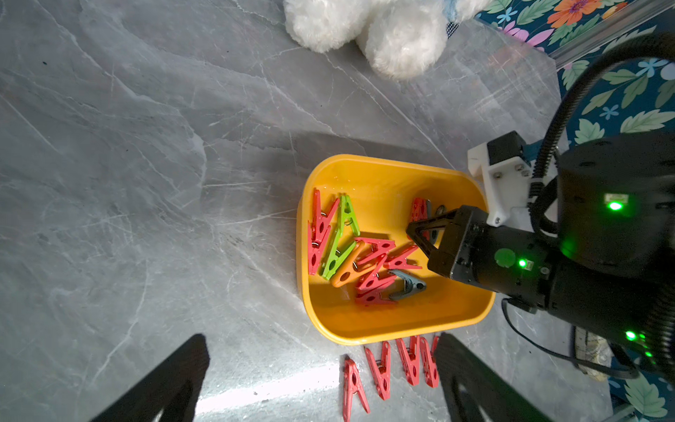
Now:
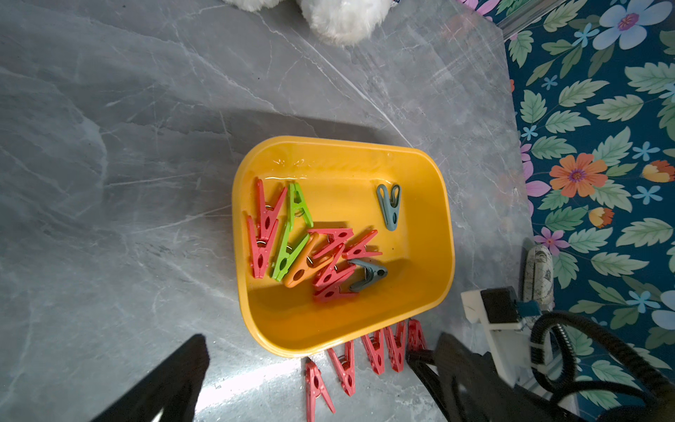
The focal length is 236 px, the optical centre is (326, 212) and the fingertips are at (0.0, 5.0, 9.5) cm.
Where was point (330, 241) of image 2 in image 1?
[374, 250]
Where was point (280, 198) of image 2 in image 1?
[332, 208]
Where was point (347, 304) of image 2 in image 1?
[386, 310]
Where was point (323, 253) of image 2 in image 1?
[367, 260]
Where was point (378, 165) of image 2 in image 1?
[422, 184]
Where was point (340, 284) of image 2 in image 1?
[381, 291]
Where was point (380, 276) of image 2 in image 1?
[418, 289]
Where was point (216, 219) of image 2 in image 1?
[279, 221]
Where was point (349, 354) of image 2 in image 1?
[386, 360]
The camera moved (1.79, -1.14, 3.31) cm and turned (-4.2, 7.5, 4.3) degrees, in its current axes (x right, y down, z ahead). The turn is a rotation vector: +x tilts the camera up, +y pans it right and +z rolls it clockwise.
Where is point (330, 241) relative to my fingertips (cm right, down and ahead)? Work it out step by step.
Match in image 1: (374, 250)
Lens distortion: small
With the camera's turn undone = (374, 250) rotated by (4.2, -7.5, -4.3) degrees = (344, 229)
Shift in x = 344 - 330 = 14 px
Pixels from centre = 344 - 326 = 18 px
Depth = (focal length * move right - pixels from centre * move ahead) / shift = (236 * 1.79 - 18 * 3.31) / 14 = (422.44 - 59.58) / 14 = 362.86 / 14 = 25.9 cm
Right of the camera ≈ 0.4 cm
Down from the camera ≈ 3.0 cm
Offset = (right, down, depth) - fingertips = (0.4, 3.0, 25.9) - (0.0, 5.0, 9.5) = (0.4, -2.0, 16.4) cm
Is that point where the fingertips would close? no
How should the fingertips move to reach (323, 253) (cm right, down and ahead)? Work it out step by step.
Match in image 1: (367, 260)
Lens distortion: small
With the camera's turn undone = (367, 260) rotated by (4.2, -7.5, -4.3) degrees = (338, 240)
Shift in x = 338 - 323 = 15 px
Pixels from centre = 338 - 326 = 12 px
Depth = (focal length * move right - pixels from centre * move ahead) / shift = (236 * 1.79 - 12 * 3.31) / 15 = (422.44 - 39.72) / 15 = 382.72 / 15 = 25.5 cm
Right of the camera ≈ -0.4 cm
Down from the camera ≈ 4.1 cm
Offset = (right, down, depth) - fingertips = (-0.4, 4.1, 25.5) - (0.0, 5.0, 9.5) = (-0.4, -0.9, 16.0) cm
Is that point where the fingertips would close? no
